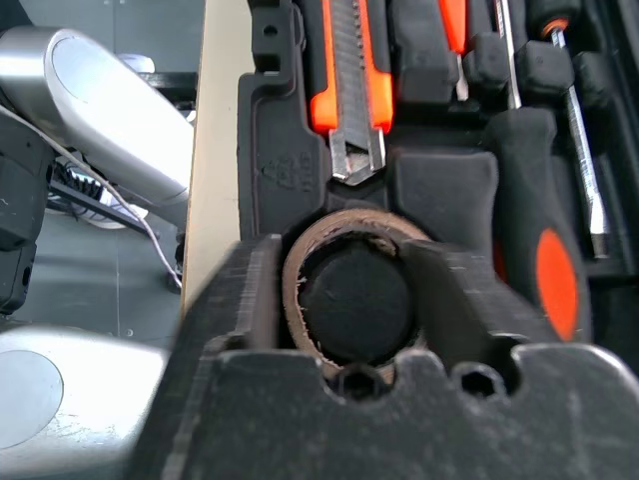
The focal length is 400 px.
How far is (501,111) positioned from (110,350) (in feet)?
0.916

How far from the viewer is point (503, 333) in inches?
2.69

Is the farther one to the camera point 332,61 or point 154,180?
point 154,180

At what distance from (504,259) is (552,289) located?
0.61 inches

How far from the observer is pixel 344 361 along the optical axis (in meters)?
0.112

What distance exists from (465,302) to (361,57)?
103mm

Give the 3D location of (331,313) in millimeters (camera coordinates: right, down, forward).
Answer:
(5, 22, 116)

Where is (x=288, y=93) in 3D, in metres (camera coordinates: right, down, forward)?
(-0.009, -0.048, 0.133)

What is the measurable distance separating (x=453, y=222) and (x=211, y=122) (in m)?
0.098

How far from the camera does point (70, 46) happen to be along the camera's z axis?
294mm

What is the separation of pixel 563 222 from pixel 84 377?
0.279m

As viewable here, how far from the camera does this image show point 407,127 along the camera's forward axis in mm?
150

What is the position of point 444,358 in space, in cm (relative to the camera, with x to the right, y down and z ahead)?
(2.8, 2.6, 8.7)

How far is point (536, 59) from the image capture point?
145 mm

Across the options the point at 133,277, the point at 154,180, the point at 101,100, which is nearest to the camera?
the point at 101,100

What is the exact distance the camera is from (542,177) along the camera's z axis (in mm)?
128

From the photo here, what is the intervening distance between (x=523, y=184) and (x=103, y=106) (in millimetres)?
308

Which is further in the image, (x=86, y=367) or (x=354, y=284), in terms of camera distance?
(x=86, y=367)

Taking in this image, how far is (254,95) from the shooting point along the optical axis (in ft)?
0.419

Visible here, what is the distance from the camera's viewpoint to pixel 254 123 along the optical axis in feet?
0.422

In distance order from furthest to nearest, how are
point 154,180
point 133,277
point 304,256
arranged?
point 133,277, point 154,180, point 304,256

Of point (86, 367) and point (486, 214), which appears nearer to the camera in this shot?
point (486, 214)

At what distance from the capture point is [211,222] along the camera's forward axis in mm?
141
